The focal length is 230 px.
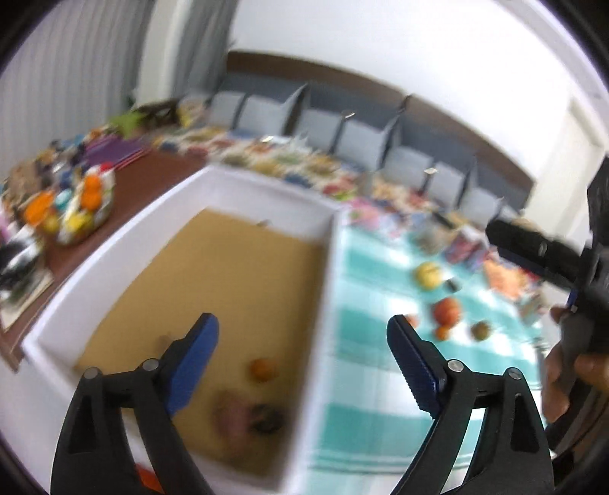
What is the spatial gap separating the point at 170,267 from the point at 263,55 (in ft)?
5.28

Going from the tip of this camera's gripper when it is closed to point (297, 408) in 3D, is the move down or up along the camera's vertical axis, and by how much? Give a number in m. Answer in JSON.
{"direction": "down", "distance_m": 0.123}

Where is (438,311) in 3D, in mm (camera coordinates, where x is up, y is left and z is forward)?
(-123, -283, 417)

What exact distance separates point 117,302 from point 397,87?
5.557ft

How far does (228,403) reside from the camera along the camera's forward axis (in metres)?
0.23

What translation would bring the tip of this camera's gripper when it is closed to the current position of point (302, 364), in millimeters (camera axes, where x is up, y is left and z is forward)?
(-110, 0, 148)

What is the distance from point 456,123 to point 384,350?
5.183 ft

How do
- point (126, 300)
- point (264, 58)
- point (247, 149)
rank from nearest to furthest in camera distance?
point (126, 300) → point (247, 149) → point (264, 58)

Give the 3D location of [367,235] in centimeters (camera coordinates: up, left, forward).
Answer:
(4.4, -17.4, 61.0)

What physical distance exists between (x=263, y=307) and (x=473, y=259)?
0.66 meters

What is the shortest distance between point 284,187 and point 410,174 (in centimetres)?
109.6

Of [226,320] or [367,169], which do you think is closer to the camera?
[226,320]

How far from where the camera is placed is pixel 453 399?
0.05m

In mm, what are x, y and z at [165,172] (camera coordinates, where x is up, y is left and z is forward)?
(296, 509, 736)

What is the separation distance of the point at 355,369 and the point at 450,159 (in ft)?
4.65

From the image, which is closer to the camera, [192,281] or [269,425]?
[269,425]

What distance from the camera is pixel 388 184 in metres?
1.22

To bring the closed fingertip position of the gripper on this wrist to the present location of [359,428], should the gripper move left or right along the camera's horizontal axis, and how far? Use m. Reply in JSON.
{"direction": "right", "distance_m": 0.079}

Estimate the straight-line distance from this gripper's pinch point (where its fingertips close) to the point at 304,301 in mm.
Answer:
266

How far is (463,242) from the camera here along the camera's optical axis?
57.0 cm

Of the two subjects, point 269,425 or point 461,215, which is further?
point 461,215

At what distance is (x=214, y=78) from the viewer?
1.30 meters

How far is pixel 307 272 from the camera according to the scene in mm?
444

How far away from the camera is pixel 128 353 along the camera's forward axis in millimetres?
231

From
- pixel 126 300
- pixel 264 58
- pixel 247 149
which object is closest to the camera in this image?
pixel 126 300

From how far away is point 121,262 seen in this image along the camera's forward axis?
271mm

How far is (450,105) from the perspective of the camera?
3.753 ft
